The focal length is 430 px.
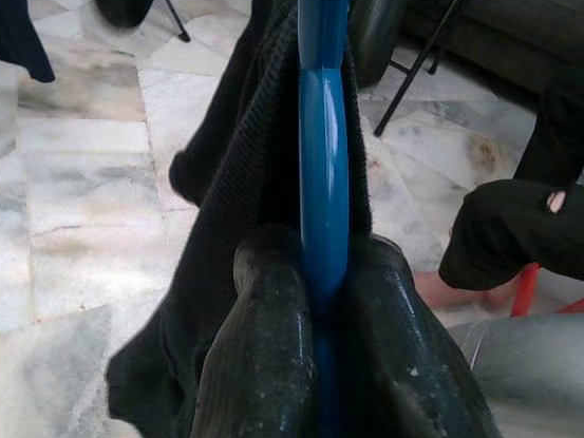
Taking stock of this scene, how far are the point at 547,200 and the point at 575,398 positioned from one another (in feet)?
1.322

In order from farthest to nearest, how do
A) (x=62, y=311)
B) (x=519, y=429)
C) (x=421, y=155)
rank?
1. (x=421, y=155)
2. (x=62, y=311)
3. (x=519, y=429)

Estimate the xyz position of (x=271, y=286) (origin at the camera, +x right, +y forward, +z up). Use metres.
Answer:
(-0.003, 0.068, -0.011)

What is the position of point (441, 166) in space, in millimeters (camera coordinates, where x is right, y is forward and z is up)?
(424, 1224, 149)

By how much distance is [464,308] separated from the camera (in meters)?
0.947

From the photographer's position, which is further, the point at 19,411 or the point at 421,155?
the point at 421,155

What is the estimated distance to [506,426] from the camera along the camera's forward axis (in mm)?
266

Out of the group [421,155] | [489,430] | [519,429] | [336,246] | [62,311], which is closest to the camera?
[489,430]

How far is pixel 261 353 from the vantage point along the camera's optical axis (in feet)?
0.185

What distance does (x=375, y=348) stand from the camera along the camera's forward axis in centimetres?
6.1

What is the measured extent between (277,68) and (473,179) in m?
1.235

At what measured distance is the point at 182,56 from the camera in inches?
51.15

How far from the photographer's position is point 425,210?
1116 mm

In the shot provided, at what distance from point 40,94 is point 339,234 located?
127.1cm

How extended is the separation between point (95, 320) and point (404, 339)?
852mm

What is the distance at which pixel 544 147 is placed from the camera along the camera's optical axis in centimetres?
88.7

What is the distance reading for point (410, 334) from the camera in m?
0.060

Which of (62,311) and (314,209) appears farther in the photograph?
(62,311)

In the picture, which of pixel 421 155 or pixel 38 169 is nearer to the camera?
pixel 38 169

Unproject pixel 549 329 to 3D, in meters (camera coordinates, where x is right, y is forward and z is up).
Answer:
(0.165, 0.276, -0.071)

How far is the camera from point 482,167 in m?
1.246

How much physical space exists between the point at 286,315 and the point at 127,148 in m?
1.085
